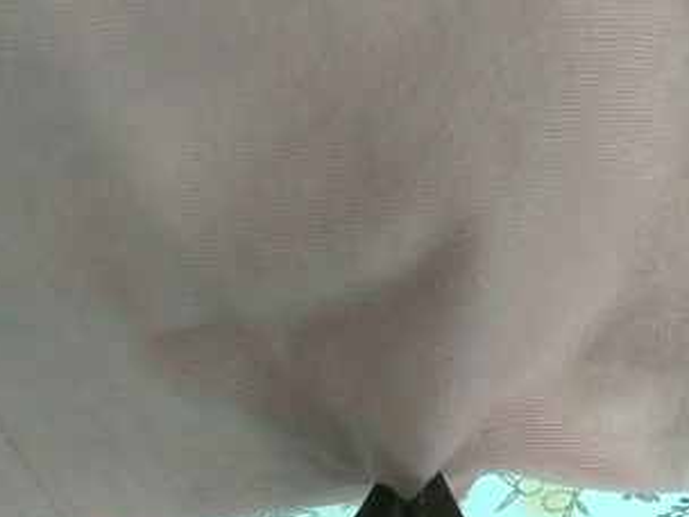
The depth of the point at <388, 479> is 13.5cm.
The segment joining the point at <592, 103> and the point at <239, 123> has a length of 4.7cm.
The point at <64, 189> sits 12.4cm from the camera.
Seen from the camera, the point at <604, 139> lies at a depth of 12.4cm.
